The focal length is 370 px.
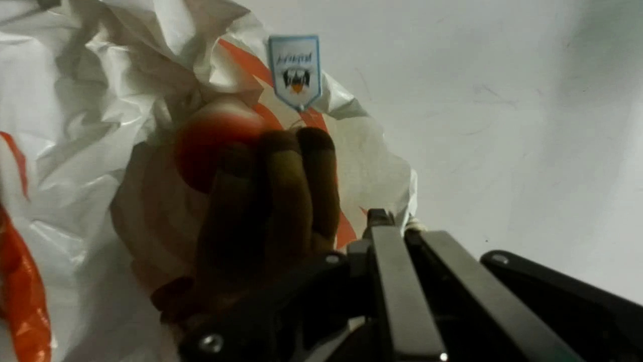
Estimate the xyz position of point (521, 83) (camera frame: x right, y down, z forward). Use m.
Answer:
(0.170, -0.086, 0.316)

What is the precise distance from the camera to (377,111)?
0.33m

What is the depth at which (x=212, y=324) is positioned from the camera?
8.6 cm

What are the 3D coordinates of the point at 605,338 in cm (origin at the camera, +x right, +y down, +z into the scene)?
(7.4, 4.1, 9.7)

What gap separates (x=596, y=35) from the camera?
0.31 metres

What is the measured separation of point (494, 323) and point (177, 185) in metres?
0.25

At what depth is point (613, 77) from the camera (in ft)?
1.02

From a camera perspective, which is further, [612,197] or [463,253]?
[612,197]

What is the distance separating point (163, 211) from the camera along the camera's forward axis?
28.6 cm

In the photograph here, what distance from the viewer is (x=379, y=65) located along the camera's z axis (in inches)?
12.69

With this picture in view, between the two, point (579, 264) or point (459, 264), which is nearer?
point (459, 264)

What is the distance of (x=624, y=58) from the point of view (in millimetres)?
307

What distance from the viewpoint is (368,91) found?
0.33 meters

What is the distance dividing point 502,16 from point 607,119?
0.13 metres

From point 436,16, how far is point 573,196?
200 millimetres

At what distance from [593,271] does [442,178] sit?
16.4cm

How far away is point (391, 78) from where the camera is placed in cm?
32.3

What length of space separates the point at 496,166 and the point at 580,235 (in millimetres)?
101

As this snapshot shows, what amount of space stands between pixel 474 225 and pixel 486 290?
0.861 ft

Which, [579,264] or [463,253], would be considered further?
[579,264]

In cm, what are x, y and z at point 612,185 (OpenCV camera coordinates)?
(25.5, 0.2, 32.6)
